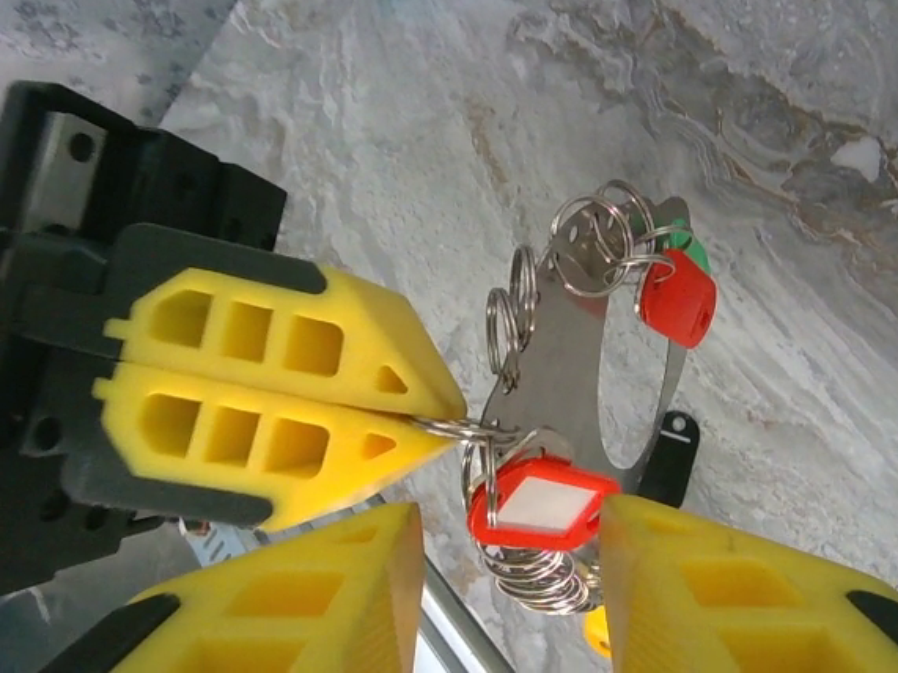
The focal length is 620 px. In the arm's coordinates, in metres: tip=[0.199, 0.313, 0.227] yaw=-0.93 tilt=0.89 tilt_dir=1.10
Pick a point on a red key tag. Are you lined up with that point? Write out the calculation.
Red key tag: at (551, 499)
Spot straight below the gripper: (740, 507)
Offset right in the picture ≈ -0.012 m
Offset up in the picture ≈ 0.004 m
Picture right, in the arm's axes = (cos(yaw), sin(yaw)) = (cos(-0.93), sin(-0.93)) = (0.598, -0.802)
Picture up, in the arm's axes = (-sin(yaw), cos(yaw)) = (0.802, 0.598)
Move = offset right · picture right + offset up · picture up = -0.012 · (0.598, -0.802) + 0.004 · (0.802, 0.598) = (-0.004, 0.012) m
Target = tip + move = (0.199, 0.313) + (-0.004, 0.012) = (0.195, 0.325) m
Length of the move = √((-0.004)² + 0.012²) = 0.013 m
Lined up (within 0.02 m)? 0.013 < 0.02, so yes
